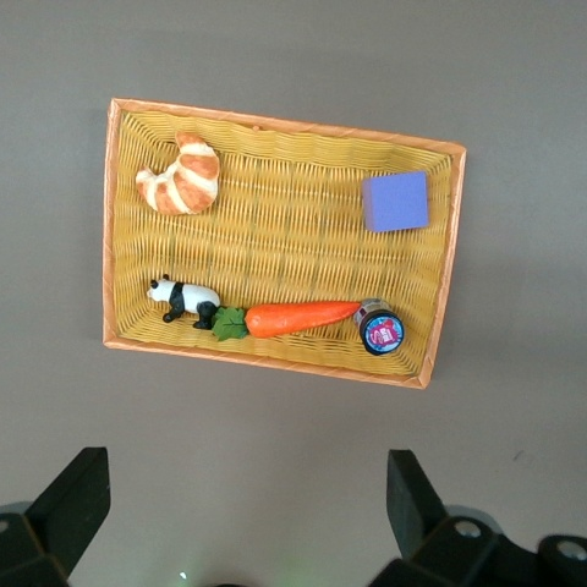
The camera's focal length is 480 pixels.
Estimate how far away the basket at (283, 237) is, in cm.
54.6
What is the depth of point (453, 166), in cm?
52.3
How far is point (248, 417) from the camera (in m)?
0.648
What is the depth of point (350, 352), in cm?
59.7
